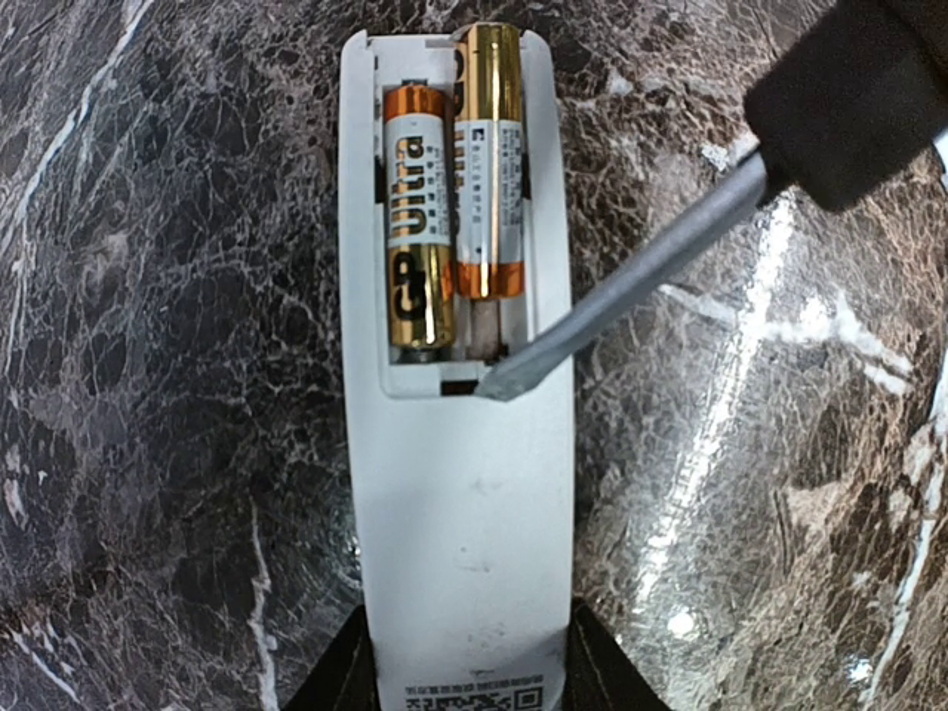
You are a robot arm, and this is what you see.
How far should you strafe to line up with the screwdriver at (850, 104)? It's 2.3 centimeters right.
